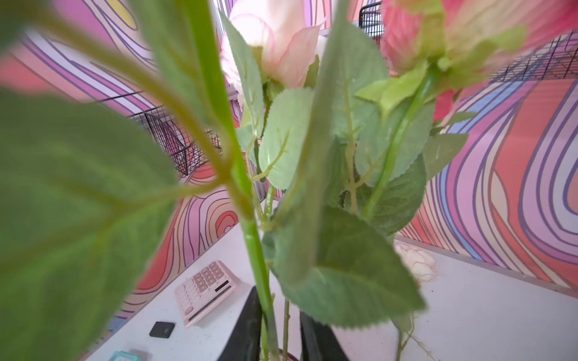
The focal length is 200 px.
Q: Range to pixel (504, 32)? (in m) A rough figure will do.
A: Estimated at 0.07 m.
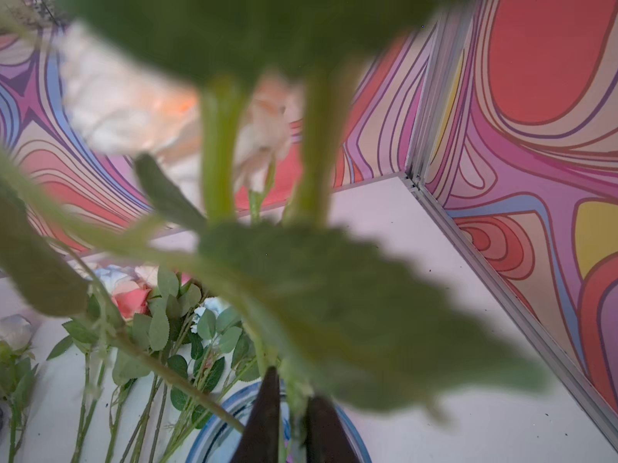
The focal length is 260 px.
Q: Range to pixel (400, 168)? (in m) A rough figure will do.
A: Estimated at 0.64 m.
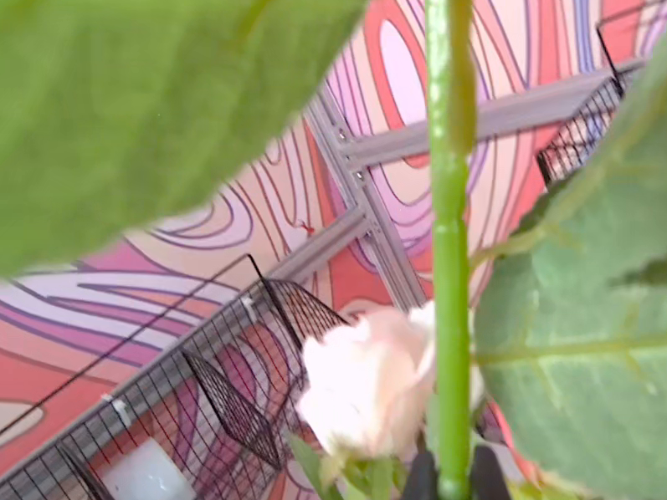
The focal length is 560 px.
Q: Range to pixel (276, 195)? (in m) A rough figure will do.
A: Estimated at 0.77 m.
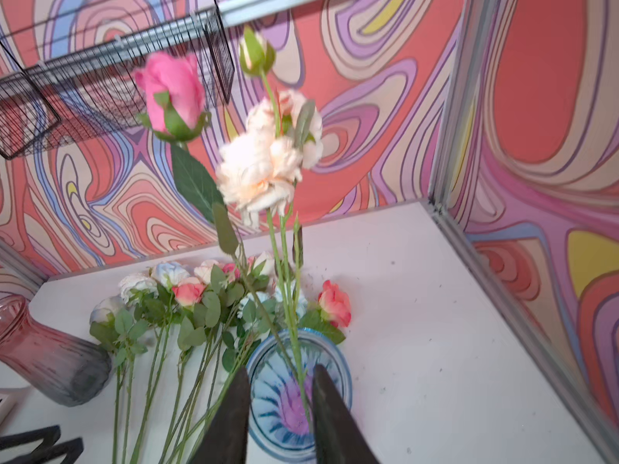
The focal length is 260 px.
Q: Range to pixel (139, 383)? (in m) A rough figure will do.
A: Estimated at 0.46 m.
